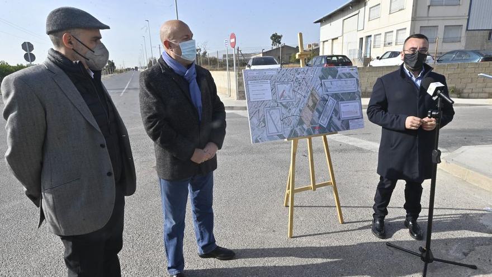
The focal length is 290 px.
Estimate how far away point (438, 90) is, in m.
2.283
